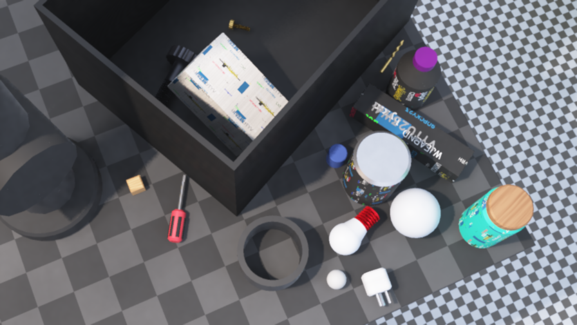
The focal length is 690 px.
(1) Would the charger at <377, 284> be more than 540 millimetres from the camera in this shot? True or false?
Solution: True
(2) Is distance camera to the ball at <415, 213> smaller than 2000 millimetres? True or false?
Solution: True
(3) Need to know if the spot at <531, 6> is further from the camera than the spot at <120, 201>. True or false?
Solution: True
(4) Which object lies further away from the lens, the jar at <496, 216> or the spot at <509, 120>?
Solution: The spot at <509, 120>
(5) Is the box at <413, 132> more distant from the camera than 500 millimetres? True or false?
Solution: True
